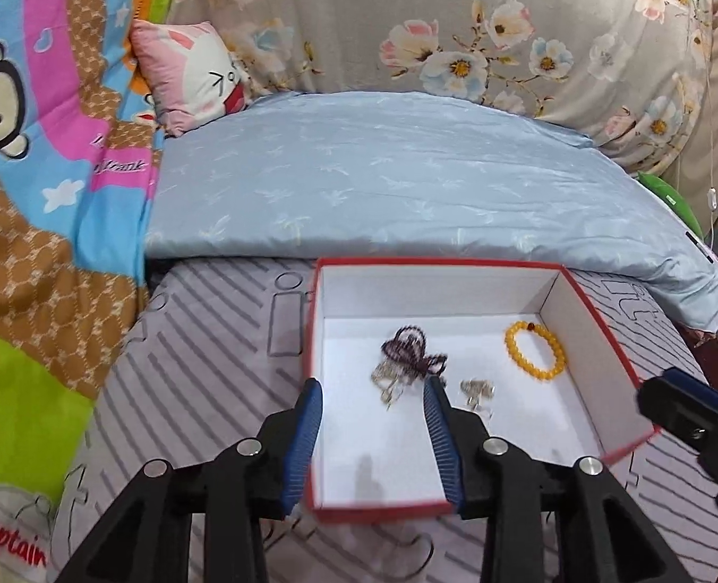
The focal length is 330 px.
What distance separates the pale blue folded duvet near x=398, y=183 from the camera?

17.3 in

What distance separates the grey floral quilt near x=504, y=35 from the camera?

28.1 in

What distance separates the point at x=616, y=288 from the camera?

13.8 in

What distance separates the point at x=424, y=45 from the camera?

30.9 in

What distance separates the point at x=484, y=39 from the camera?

29.0 in

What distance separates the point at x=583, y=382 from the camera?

9.0 in

